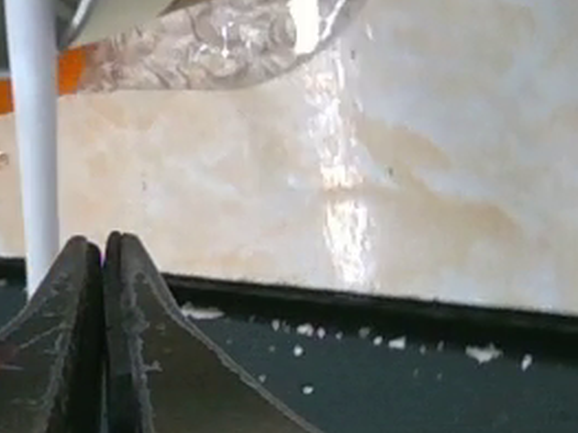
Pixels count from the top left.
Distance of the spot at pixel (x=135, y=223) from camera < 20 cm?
no
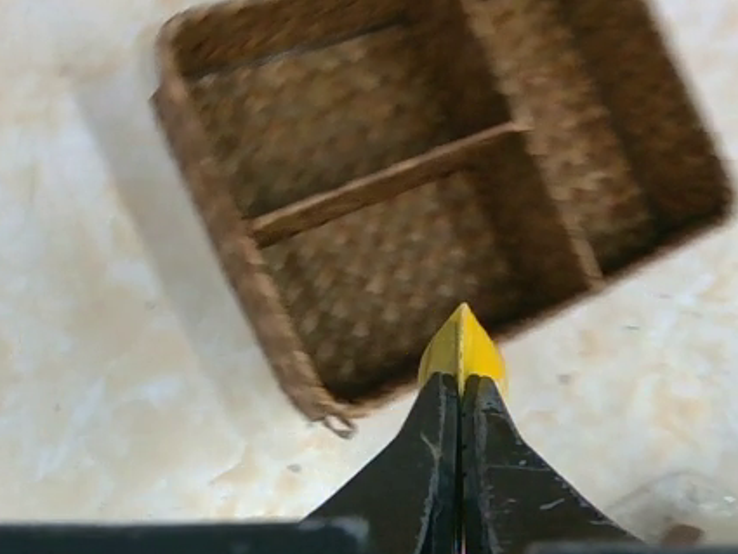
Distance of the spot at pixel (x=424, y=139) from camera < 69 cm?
yes
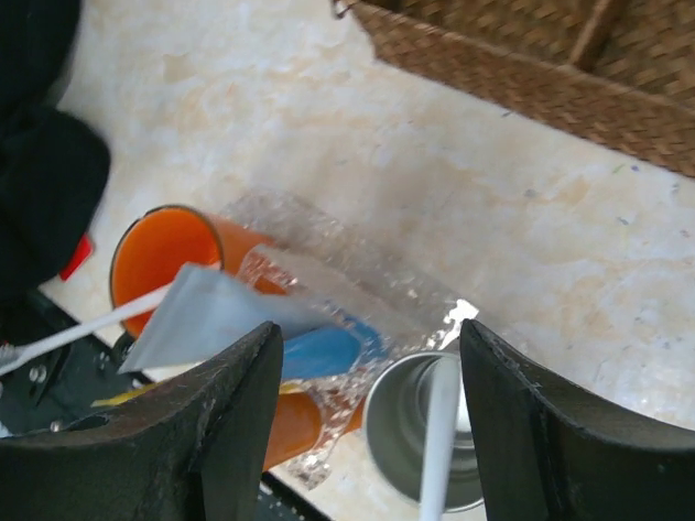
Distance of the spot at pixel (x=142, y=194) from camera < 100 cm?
yes
